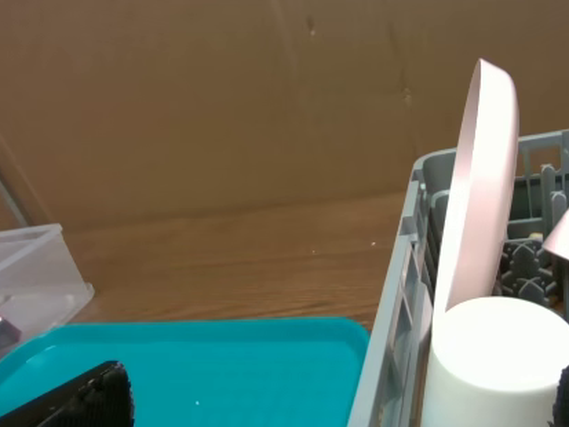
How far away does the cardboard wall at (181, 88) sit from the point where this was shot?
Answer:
The depth is 70.7 cm.
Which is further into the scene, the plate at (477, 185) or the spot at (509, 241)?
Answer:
The spot at (509, 241) sits farther back.
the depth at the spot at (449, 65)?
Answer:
53.1 cm, roughly.
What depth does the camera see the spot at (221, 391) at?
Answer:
37.5 cm.
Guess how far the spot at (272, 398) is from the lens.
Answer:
34.8 cm from the camera.
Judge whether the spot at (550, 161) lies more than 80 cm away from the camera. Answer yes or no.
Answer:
No
